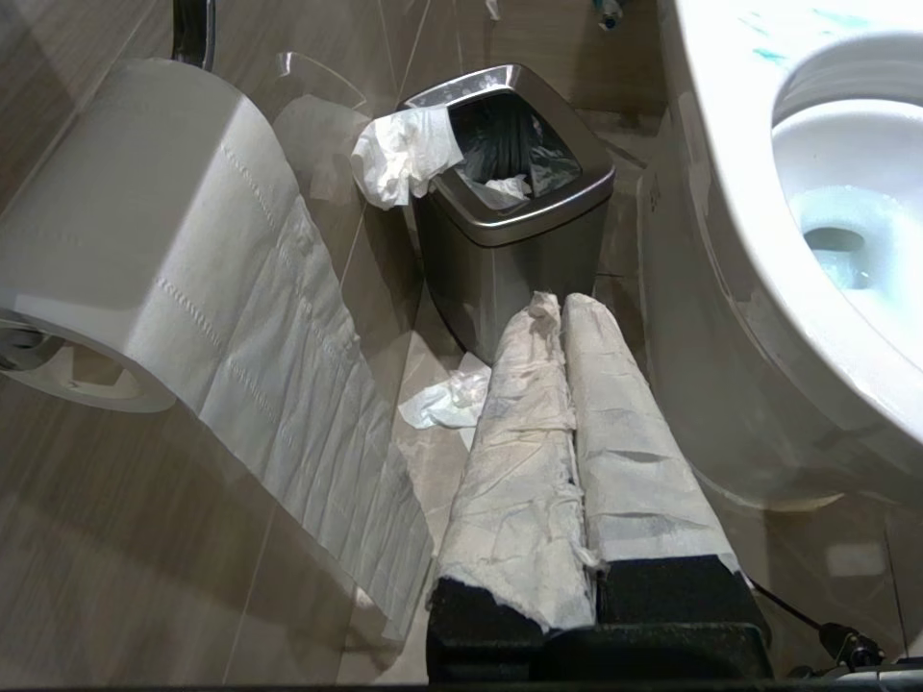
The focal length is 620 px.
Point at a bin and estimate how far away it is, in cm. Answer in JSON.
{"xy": [509, 248], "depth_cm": 60.4}
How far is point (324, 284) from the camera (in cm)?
27.5
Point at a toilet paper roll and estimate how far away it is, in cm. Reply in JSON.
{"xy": [149, 258], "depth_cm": 17.4}
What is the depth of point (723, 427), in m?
0.599
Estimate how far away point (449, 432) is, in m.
0.786
